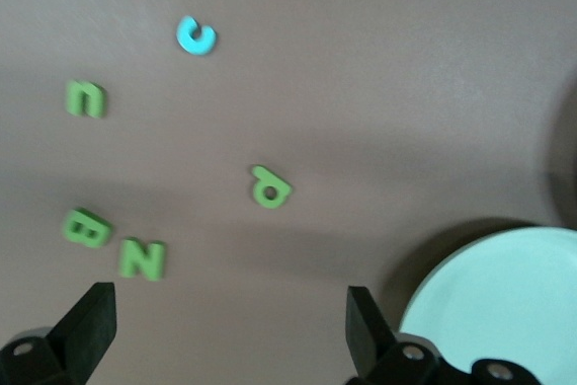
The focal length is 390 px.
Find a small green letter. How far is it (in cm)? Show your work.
Pixel: (85, 228)
Edges: (65, 219), (107, 240)
Size in the image = √((107 - 65)² + (240 - 219)²) = 47 px
Physical size ≈ 3.5 cm
Depth = focal length × physical size / size in the image = 390 × 3.5 / 47 = 29.0 cm
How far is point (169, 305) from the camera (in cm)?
32.0
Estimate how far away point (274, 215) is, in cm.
30.7
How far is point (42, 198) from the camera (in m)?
0.30
